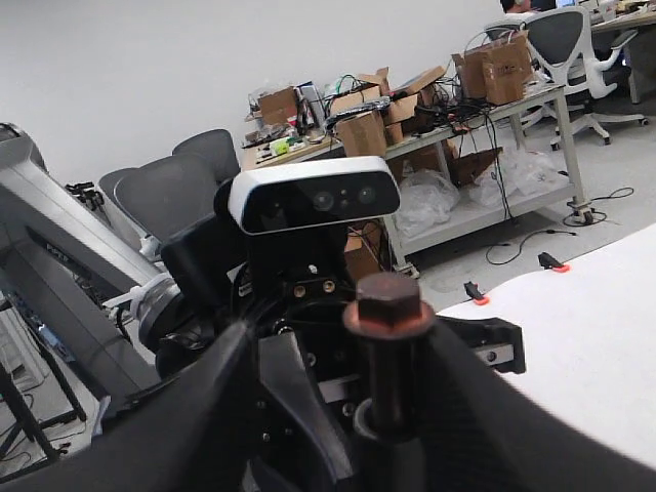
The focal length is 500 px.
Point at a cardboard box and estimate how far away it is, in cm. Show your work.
Pixel: (350, 97)
Edges: (330, 107), (379, 89)
Apparent size = sqrt((379 - 330)^2 + (107 - 89)^2) = 52 px
Physical size ≈ 26.1 cm
Depth = focal length * physical size / apparent size = 500 * 26.1 / 52 = 251.0 cm
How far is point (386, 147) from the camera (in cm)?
220.8
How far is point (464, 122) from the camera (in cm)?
223.7
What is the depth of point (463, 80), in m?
2.36
